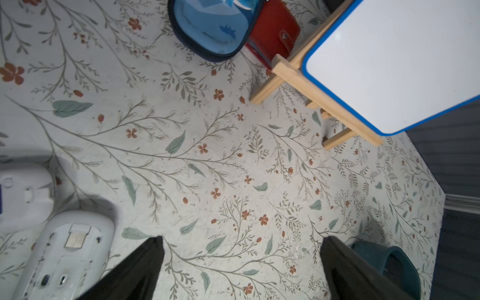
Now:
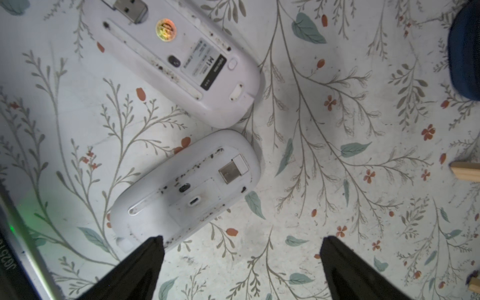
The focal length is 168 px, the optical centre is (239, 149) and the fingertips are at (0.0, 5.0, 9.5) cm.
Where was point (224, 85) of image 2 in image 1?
[14, 199]
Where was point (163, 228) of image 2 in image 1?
out of view
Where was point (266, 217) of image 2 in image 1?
[152, 233]
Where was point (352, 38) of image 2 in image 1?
[110, 87]
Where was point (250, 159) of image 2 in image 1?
[86, 218]
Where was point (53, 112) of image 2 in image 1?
out of view
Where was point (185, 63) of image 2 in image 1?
out of view
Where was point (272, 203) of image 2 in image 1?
[148, 222]
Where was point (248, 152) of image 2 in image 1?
[80, 216]
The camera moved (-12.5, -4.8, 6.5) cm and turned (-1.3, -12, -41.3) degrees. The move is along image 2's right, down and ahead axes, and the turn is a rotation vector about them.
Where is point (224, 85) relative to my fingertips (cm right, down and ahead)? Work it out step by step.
Match in image 1: (14, 199)
Lens distortion: small
Without the rotation = (14, 199) rotated by (1.3, 12, 41.3) degrees = (108, 68)
Parallax in x = 108 - 224 = -116 px
Pixels from centre = 108 - 239 = -131 px
Depth = (focal length * move right - pixels from centre * move ahead) / parallax = (168 * (-12.5) - (-131) * 6.5) / (-116) = (-2100 - (-851.5)) / (-116) = -1248.5 / (-116) = 10.8 cm
Right of the camera ~ -1.0 cm
Down from the camera ~ -3.9 cm
Offset = (right, down, depth) - fingertips = (-1.0, -3.9, 10.8) - (0.0, 5.0, 9.5) = (-1.0, -8.9, 1.3) cm
Between the fingers? no
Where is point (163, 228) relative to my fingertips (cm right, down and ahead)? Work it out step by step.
Match in image 1: out of view, so can't triangulate
Depth by eye ~ 11.8 cm
Right of the camera ~ -5.3 cm
Down from the camera ~ 5.2 cm
Offset = (right, down, depth) - fingertips = (-5.3, 5.2, 11.8) - (0.0, 5.0, 9.5) = (-5.3, 0.2, 2.3) cm
Between the fingers? no
